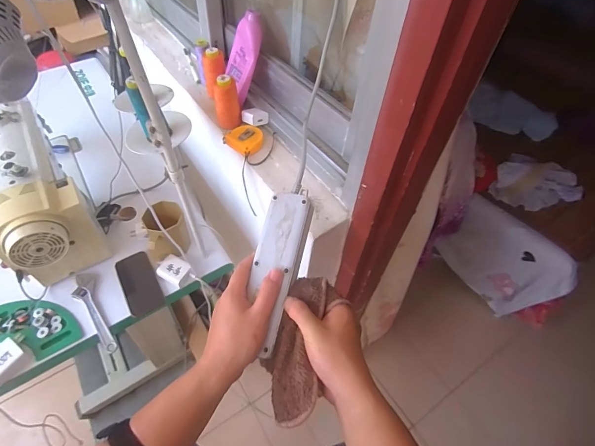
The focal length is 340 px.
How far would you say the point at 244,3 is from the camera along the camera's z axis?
76.2 centimetres

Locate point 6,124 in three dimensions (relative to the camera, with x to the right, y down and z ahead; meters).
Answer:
(-0.656, -0.222, 0.689)

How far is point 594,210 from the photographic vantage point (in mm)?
1302

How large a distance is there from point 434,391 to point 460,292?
1.385 ft

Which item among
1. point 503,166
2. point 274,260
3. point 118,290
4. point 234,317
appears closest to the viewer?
point 234,317

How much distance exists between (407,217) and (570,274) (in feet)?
3.13

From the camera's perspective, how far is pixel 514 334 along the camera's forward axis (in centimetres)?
140.9

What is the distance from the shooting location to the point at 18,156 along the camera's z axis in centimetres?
64.7

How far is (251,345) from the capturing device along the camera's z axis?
1.206 feet

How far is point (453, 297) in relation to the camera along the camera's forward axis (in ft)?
5.06

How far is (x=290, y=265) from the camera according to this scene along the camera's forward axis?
41.1 cm

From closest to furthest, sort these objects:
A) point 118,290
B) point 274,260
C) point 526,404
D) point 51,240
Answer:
point 274,260
point 51,240
point 118,290
point 526,404

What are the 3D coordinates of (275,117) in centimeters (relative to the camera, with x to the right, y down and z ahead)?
(-5.1, -22.6, 70.8)

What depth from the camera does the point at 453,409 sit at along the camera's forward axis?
4.343 feet

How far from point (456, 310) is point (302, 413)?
1.34 m

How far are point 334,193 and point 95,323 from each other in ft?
1.73

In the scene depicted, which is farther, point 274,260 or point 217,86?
point 217,86

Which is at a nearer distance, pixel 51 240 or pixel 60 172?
pixel 51 240

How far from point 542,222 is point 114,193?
4.572 ft

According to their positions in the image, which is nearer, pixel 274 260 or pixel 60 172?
pixel 274 260

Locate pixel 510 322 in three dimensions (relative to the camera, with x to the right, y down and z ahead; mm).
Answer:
(822, 382, 1462)

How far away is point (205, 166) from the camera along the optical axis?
36.18 inches

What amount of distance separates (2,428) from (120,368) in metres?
0.44
